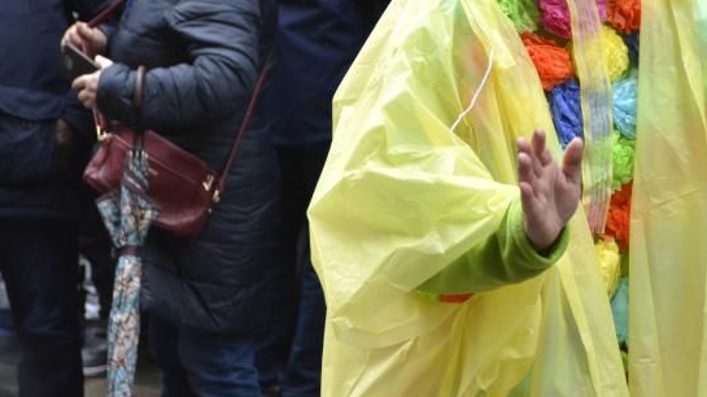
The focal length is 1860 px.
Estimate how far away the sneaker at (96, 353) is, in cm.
680.9
